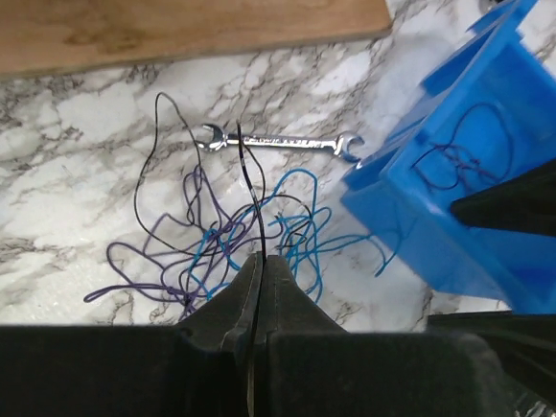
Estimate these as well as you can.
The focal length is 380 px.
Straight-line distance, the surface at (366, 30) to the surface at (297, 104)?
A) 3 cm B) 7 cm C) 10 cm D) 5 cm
C
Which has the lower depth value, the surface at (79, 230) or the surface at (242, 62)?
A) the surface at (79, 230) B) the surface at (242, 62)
A
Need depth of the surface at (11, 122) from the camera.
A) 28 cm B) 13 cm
A
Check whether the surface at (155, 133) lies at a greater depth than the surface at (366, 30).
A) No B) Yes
A
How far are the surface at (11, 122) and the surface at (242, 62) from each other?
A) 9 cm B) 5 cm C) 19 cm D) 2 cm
C
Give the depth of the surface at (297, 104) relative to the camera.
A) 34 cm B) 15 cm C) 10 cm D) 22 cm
A
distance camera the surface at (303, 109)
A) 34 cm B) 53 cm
A
